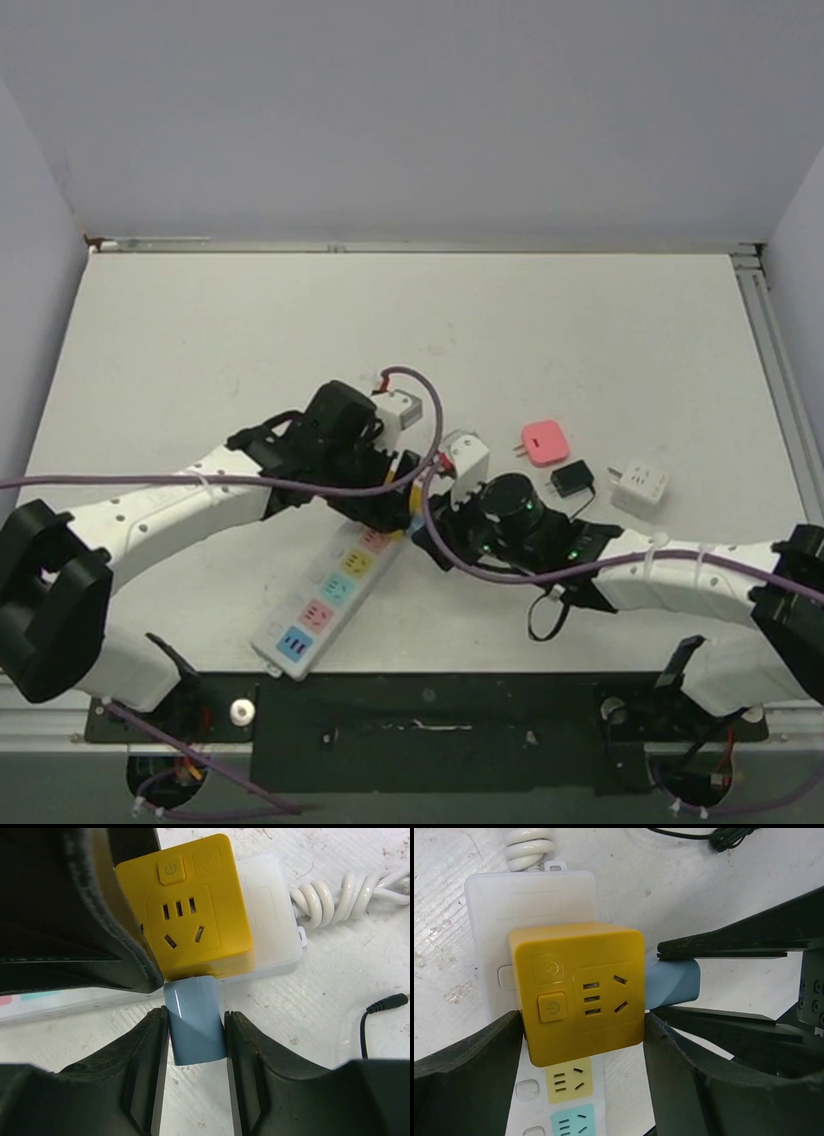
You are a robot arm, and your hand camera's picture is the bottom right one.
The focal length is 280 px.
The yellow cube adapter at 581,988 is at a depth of 4.9 inches.
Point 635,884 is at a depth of 8.4 inches.
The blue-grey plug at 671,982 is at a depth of 6.3 inches.
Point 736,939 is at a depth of 5.1 inches.
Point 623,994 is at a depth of 5.3 inches.
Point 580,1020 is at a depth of 5.0 inches.
